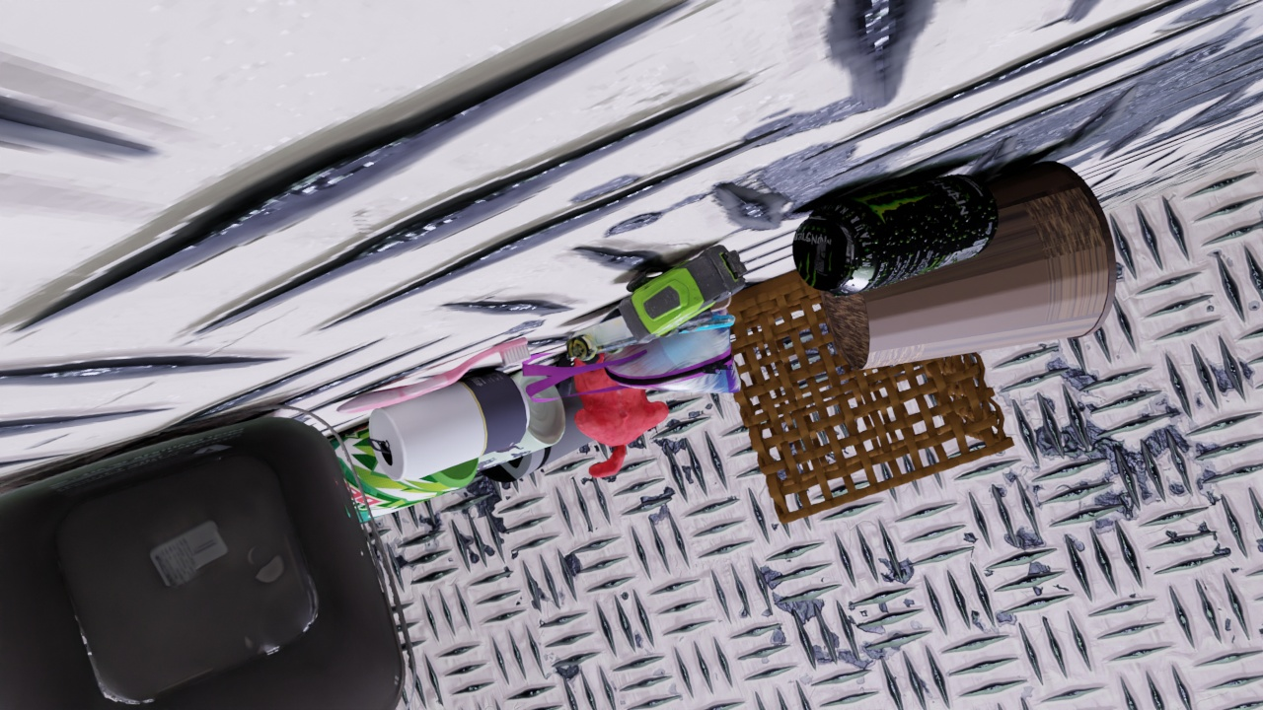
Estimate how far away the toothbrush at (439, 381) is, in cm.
59.9
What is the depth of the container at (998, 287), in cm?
66.1
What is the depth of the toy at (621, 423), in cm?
84.5
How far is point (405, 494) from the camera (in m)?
0.774
